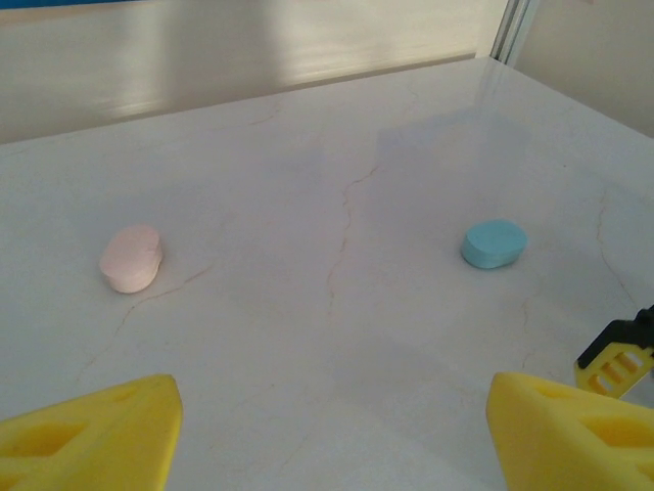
| the blue case @ (493, 244) width across (cm) | 6 |
| grip width for the pink case @ (131, 259) (cm) | 4 |
| Euclidean distance the blue case @ (493, 244) to the pink case @ (131, 259) (cm) | 30 |
| camera-to-blue case @ (493, 244) distance (cm) | 36 |
